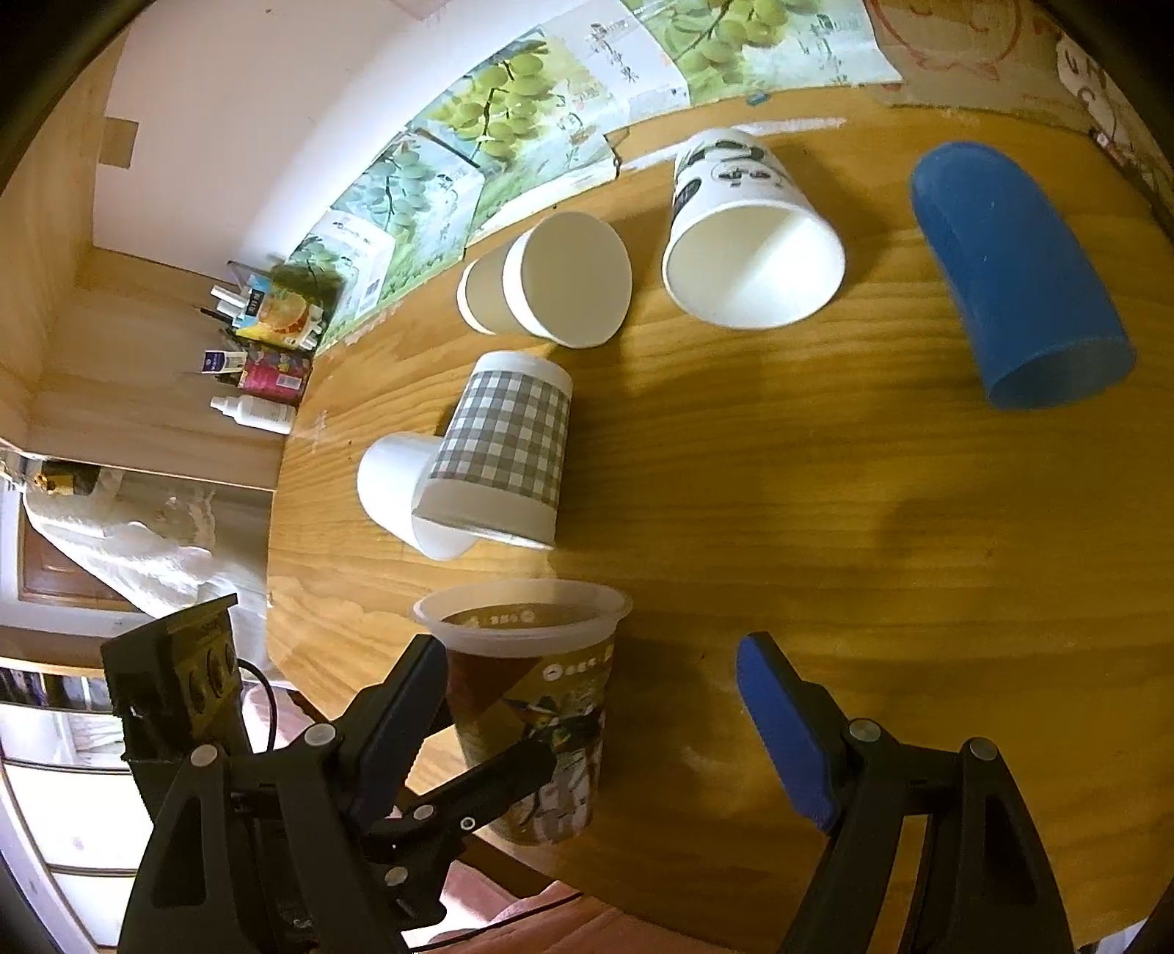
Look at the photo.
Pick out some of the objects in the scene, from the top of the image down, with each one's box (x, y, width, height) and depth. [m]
- white paper cup: [662, 129, 183, 200]; 0.149 m
- white paper cup: [457, 212, 175, 137]; 0.192 m
- gray checkered paper cup: [413, 352, 159, 197]; 0.186 m
- white plastic bottle: [211, 396, 85, 38]; 0.476 m
- white paper cup: [357, 433, 118, 128]; 0.239 m
- brown printed plastic cup: [413, 579, 218, 266]; 0.139 m

